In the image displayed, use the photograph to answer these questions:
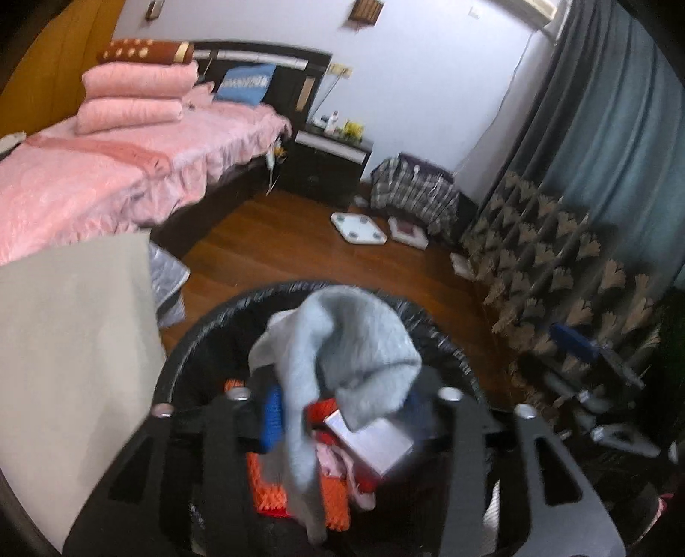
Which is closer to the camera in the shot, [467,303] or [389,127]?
[467,303]

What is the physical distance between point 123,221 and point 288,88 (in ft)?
5.107

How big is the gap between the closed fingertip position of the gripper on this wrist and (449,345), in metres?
0.207

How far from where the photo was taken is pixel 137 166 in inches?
21.56

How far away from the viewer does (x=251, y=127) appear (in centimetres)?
119.0

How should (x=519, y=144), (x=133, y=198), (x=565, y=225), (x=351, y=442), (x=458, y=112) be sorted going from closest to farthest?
(x=351, y=442), (x=133, y=198), (x=565, y=225), (x=519, y=144), (x=458, y=112)

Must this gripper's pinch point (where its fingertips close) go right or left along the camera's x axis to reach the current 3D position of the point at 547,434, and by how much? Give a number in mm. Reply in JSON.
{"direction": "right", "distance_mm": 61}

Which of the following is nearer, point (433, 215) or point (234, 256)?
point (234, 256)

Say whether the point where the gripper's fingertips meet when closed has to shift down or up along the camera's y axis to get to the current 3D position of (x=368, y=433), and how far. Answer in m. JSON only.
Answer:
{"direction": "down", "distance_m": 0.141}

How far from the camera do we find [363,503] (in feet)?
0.729

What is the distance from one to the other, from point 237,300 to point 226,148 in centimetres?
102.6

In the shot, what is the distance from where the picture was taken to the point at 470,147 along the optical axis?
1634mm

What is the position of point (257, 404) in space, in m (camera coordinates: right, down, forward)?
(-0.029, 0.041, 0.077)

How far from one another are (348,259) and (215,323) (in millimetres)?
1115

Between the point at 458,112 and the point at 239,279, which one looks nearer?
the point at 239,279

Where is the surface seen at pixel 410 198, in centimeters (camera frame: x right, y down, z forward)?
(44.6, -56.7, 169.8)

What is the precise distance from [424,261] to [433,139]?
3.045ft

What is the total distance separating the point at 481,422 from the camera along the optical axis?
0.064 meters

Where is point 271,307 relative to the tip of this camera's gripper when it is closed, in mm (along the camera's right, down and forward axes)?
(-83, -5, 160)

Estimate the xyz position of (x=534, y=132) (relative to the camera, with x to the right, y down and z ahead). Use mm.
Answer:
(1202, -941, 1139)

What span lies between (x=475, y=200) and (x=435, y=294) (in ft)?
3.293

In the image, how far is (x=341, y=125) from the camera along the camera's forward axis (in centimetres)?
168.2

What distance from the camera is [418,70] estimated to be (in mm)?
1374

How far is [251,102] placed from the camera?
1.347m

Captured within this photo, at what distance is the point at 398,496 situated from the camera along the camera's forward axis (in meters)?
0.220

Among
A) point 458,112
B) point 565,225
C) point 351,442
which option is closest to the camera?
point 351,442

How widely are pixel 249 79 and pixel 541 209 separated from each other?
6.506 feet
